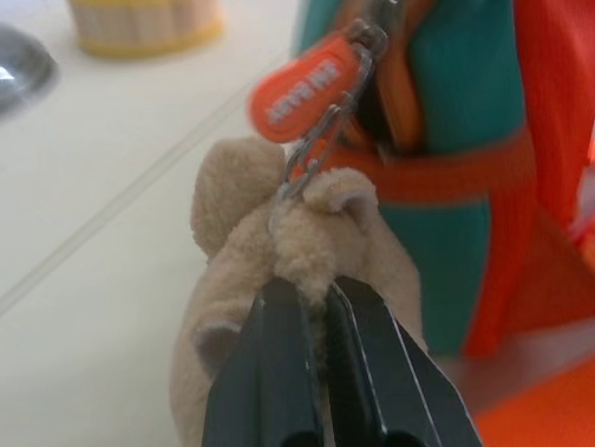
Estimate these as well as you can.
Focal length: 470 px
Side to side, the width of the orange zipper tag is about 13 mm.
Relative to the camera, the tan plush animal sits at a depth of 96 mm.
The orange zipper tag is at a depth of 99 mm.
